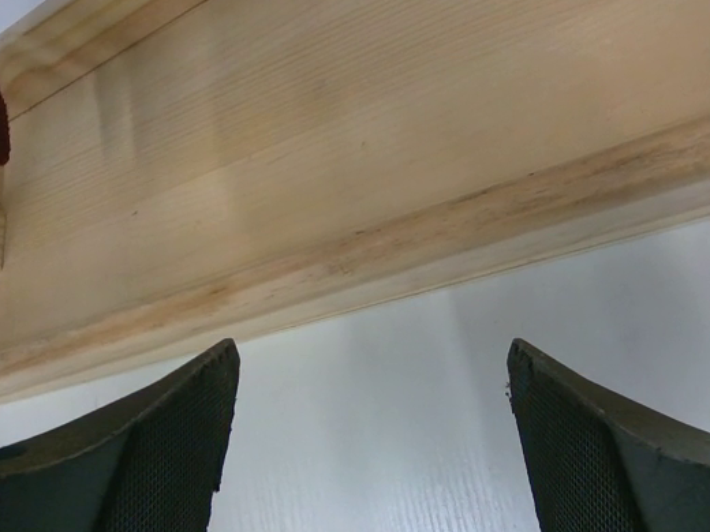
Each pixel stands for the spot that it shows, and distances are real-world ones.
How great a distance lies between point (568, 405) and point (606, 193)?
0.085 m

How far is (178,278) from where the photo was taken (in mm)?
303

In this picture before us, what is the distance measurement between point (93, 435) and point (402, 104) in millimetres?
209

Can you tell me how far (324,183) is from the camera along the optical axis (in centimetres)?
26.7

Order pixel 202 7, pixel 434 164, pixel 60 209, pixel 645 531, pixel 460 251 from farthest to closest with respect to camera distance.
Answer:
pixel 60 209
pixel 202 7
pixel 434 164
pixel 460 251
pixel 645 531

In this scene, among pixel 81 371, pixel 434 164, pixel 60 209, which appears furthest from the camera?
pixel 60 209

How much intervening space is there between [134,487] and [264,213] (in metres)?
0.207

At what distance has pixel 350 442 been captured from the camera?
235mm

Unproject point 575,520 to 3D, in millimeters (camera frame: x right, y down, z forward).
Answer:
(41, 47, 96)

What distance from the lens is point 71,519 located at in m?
0.069

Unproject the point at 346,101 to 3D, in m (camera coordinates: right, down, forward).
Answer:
(-0.004, -0.083, 0.272)

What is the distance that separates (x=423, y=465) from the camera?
0.216 meters

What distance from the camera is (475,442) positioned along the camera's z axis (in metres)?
0.208

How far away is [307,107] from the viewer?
284 millimetres

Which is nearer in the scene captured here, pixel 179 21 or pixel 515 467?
pixel 515 467

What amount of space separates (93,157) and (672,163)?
348mm

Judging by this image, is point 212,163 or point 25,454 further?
point 212,163

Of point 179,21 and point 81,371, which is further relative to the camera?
point 179,21

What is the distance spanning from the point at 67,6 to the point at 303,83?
17.0cm

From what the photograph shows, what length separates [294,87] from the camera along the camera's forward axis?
0.292 metres

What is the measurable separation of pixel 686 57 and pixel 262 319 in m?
0.200

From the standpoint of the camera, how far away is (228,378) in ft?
0.458

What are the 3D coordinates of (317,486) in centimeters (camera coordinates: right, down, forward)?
(-1.7, 9.9, 23.8)
